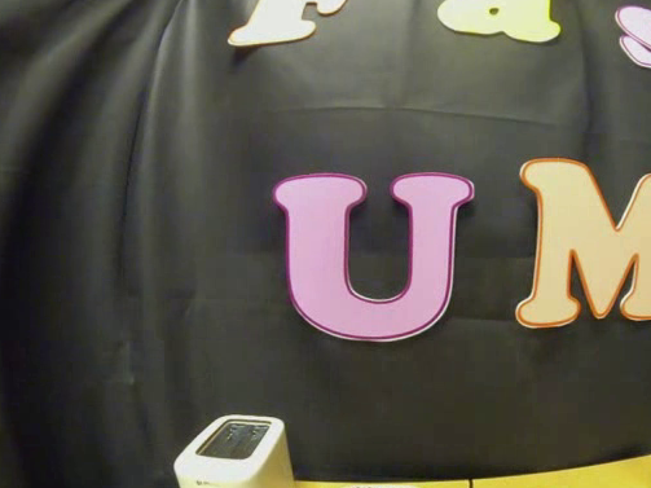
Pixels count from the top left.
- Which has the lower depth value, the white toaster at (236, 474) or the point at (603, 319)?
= white toaster at (236, 474)
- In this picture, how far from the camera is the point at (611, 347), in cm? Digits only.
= 55.6
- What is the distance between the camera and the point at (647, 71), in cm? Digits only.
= 54.9
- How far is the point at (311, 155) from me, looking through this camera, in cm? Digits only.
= 64.4
